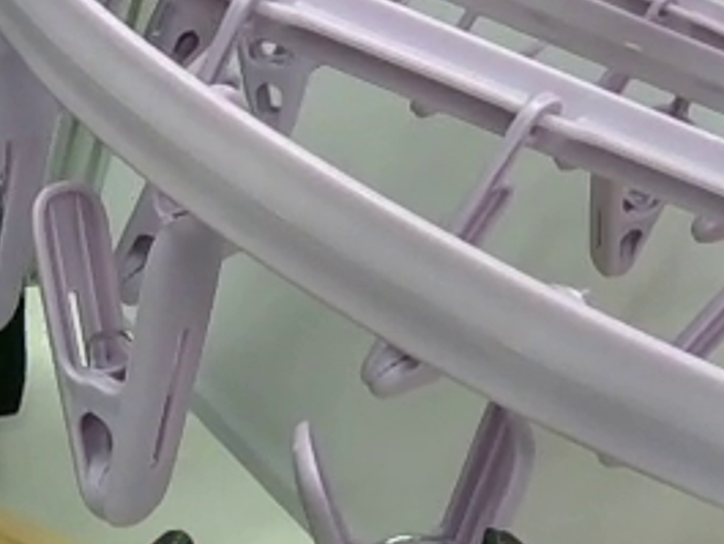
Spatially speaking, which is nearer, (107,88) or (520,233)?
(107,88)

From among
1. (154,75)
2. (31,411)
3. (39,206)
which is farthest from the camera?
(31,411)

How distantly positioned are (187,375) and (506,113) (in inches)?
3.74

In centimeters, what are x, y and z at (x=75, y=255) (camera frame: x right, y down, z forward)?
(-4.8, -0.2, 18.1)

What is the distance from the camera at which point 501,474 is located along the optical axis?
0.503 ft

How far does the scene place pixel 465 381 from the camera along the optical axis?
0.136 m

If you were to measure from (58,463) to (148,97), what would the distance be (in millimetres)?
555

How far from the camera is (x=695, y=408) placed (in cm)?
12.7

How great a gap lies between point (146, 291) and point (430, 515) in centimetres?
52.6

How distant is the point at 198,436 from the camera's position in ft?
2.421

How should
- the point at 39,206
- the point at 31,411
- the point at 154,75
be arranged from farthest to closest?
the point at 31,411, the point at 39,206, the point at 154,75

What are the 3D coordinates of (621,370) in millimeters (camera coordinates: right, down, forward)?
(31, 12, 128)

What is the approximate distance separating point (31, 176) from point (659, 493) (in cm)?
44.0

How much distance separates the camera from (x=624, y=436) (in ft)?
0.428

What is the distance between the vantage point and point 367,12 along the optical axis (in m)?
0.226

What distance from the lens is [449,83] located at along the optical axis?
0.735ft

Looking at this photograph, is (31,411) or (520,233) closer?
(520,233)

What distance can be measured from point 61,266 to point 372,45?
0.264 ft

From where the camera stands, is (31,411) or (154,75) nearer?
(154,75)

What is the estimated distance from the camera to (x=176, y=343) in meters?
0.166

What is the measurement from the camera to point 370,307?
13.8 cm

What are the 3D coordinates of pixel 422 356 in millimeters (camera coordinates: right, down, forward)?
(8, 11, 138)

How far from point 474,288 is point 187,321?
53 millimetres
